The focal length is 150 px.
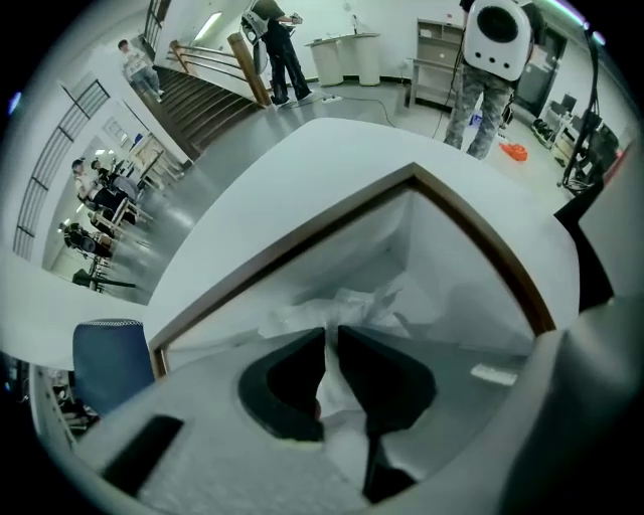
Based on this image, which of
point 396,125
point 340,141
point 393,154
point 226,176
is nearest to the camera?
point 393,154

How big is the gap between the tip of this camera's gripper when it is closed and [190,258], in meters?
0.246

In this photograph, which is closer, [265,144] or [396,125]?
[265,144]

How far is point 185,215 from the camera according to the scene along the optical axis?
1.038 metres

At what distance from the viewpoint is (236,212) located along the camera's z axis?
20.8cm

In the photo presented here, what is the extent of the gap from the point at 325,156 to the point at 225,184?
123.1 cm

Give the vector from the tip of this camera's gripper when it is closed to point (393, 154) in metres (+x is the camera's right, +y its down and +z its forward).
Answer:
(0.095, -0.205, 0.083)

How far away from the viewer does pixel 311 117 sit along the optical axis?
3.974 feet

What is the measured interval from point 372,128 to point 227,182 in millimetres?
1251

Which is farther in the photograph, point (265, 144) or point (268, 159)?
point (265, 144)

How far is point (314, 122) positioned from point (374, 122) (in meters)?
1.420

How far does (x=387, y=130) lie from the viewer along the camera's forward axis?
0.228 metres

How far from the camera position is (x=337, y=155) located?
21.4 centimetres

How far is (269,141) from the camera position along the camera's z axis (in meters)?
1.164

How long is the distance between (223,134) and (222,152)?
73.3cm

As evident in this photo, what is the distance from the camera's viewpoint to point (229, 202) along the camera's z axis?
22.3 centimetres

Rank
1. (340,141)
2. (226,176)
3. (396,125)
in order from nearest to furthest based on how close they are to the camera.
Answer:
1. (340,141)
2. (226,176)
3. (396,125)

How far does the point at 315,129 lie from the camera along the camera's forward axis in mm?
269

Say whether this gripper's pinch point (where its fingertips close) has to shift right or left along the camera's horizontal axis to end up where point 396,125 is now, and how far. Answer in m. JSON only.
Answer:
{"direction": "right", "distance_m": 0.824}

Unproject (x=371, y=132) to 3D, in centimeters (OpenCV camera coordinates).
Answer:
(8.6, -22.8, 23.0)

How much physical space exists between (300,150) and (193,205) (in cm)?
140.5

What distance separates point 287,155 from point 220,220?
16.3 centimetres

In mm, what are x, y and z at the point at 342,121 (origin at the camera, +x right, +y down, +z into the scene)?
(37, -294, 269)

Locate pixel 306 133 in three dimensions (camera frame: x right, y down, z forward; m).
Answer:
(-0.040, -0.256, 0.268)

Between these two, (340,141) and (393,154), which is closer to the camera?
(393,154)

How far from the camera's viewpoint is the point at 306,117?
1.234m
